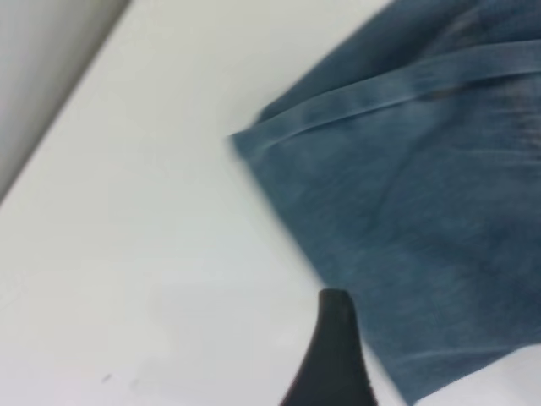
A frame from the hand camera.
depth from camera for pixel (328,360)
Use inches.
about 3.7 inches
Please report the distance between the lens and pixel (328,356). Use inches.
about 3.7 inches
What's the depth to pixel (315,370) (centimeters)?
about 9.0 centimeters
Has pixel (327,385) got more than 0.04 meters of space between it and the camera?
yes
